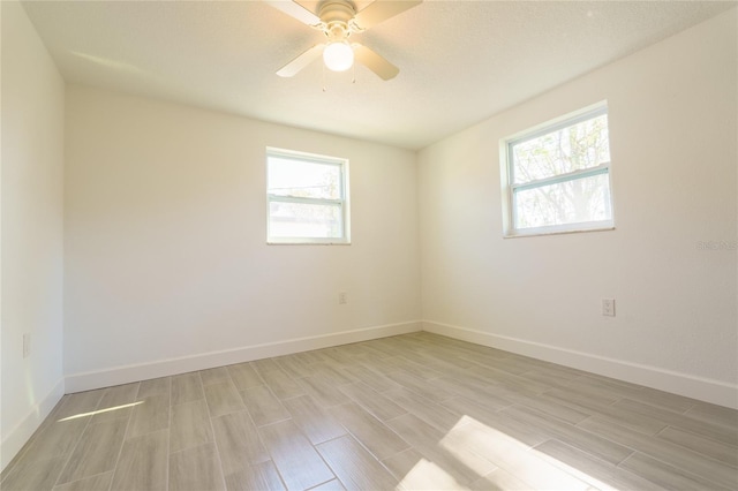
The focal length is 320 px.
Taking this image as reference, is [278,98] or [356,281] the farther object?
[356,281]

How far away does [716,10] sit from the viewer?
1.81 meters

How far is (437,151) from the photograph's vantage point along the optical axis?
379 cm

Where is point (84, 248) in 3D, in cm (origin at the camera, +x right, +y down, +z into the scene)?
(-208, 2, 233)

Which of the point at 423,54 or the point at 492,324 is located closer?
the point at 423,54

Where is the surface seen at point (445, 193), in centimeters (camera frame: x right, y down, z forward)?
(88, -60, 368)

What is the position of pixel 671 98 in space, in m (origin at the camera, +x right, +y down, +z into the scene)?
(1.92, -0.93, 2.02)

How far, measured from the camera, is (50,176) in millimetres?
2061

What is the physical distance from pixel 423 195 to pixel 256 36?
2.57m

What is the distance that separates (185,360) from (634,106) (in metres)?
3.83

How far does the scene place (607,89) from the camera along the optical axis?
2311 mm

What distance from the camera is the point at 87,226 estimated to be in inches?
92.5

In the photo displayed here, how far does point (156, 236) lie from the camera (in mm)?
2568

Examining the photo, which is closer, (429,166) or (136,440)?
(136,440)

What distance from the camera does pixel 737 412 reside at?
1.72m

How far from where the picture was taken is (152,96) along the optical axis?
2.55 m

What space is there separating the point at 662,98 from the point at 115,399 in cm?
407

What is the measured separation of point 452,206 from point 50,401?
3593 mm

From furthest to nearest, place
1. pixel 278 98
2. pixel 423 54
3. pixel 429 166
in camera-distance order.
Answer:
1. pixel 429 166
2. pixel 278 98
3. pixel 423 54

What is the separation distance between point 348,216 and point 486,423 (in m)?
2.41

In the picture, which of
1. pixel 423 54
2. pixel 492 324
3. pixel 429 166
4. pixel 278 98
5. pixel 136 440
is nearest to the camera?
pixel 136 440

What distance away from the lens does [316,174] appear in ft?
11.3

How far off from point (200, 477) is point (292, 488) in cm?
40
